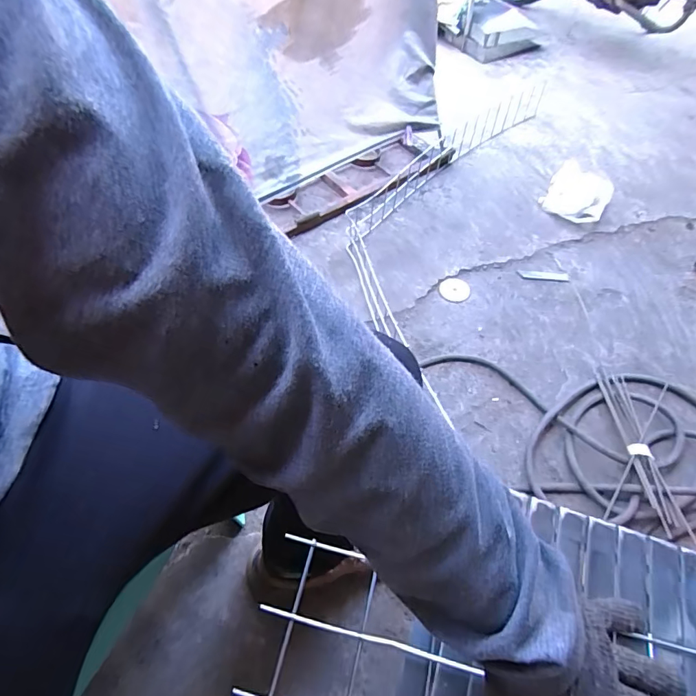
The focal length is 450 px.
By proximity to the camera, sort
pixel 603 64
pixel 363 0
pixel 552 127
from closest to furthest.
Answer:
pixel 363 0 < pixel 552 127 < pixel 603 64

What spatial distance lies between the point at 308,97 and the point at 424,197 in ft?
1.32

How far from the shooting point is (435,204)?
1275mm

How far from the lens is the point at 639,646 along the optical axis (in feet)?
1.14

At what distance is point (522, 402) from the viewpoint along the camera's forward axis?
90.8 cm

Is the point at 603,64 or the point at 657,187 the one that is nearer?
the point at 657,187

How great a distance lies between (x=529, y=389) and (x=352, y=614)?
53.9 centimetres

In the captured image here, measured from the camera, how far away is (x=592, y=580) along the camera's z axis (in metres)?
0.38

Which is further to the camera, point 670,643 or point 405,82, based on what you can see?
point 405,82

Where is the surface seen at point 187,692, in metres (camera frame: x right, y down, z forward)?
(-0.223, 0.480, 0.631)

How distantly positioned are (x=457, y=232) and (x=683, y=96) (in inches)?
46.66

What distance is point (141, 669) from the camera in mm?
647

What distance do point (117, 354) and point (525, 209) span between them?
133.1cm

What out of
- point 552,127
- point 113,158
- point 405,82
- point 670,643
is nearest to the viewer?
point 113,158

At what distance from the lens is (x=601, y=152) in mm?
1392

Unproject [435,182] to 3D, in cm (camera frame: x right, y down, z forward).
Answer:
(25.4, -48.2, 132.2)

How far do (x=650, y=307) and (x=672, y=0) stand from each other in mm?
1340

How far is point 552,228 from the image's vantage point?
1224mm

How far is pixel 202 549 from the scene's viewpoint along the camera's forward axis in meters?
0.74

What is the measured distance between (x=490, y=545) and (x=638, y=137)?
1694 mm

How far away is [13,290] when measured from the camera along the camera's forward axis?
124 mm

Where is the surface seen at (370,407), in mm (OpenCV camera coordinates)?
(9, 23, 173)

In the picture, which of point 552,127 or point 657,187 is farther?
point 552,127
